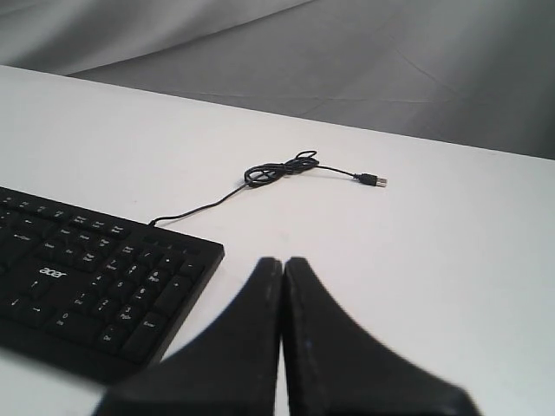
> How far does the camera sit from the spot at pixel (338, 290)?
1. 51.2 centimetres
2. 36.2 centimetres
2
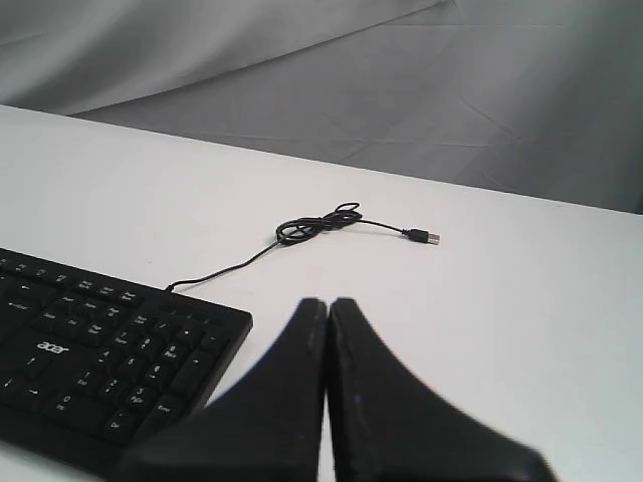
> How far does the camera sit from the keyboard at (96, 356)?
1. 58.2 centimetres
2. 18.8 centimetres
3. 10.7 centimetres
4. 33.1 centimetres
4
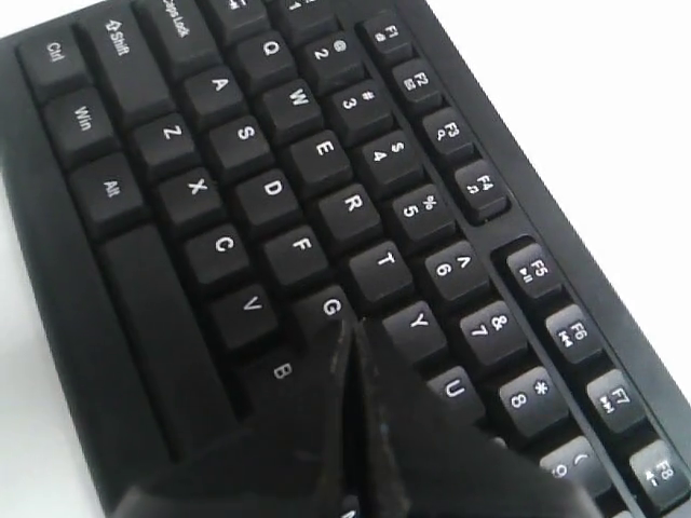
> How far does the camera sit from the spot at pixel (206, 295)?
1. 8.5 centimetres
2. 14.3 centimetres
2
